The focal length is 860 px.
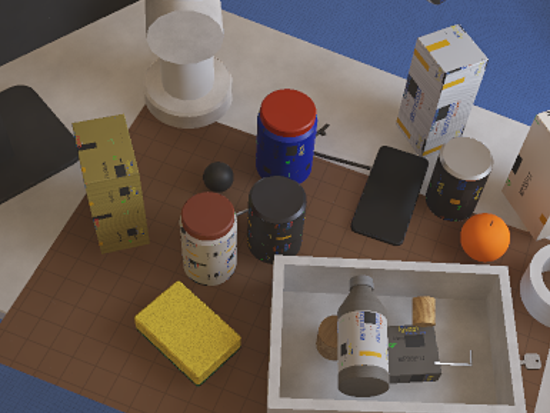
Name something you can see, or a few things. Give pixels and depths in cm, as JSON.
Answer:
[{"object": "box", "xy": [112, 182], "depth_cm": 104.3}, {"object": "jar", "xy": [209, 239], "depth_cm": 104.8}, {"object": "cylinder", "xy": [423, 312], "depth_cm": 106.8}]

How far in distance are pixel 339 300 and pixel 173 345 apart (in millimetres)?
225

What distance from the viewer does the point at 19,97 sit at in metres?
1.29

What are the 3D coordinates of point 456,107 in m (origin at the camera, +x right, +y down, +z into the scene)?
(0.256, -0.139, 1.203)

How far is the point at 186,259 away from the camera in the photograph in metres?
1.11

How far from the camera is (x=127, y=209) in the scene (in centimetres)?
109.7

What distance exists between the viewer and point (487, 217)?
1.15 m

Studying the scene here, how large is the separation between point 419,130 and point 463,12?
1.58 metres

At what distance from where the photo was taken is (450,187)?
1.15 m

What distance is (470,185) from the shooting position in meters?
1.14

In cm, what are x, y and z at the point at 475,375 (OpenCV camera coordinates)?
(25.5, 21.5, 108.6)

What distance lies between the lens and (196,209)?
1.06m

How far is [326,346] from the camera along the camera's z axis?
1.06 m
